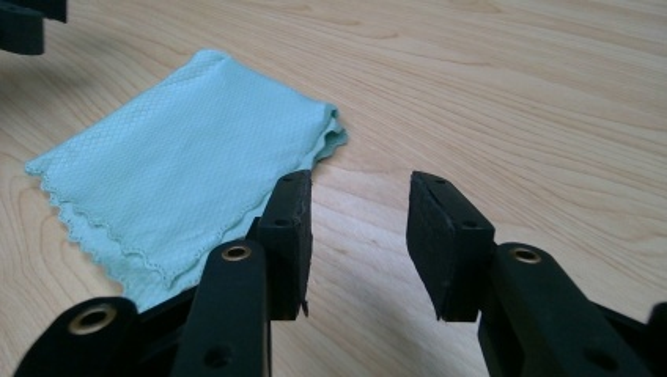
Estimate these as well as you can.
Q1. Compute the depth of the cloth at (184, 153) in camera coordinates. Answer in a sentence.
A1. The cloth at (184, 153) has a depth from the camera of 18.6 centimeters.

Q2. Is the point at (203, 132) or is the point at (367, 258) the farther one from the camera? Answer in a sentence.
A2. As for the point at (203, 132) and the point at (367, 258), the farther away is the point at (203, 132).

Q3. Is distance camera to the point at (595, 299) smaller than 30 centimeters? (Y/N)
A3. Y.

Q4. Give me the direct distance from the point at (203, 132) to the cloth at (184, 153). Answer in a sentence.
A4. The point at (203, 132) and the cloth at (184, 153) are 1.7 centimeters apart.

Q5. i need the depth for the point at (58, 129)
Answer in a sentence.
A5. Along the camera's viewing axis, the point at (58, 129) is 21.2 centimeters out.

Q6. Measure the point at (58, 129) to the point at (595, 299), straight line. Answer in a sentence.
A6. Measured point to point, the point at (58, 129) and the point at (595, 299) are 29.1 centimeters apart.

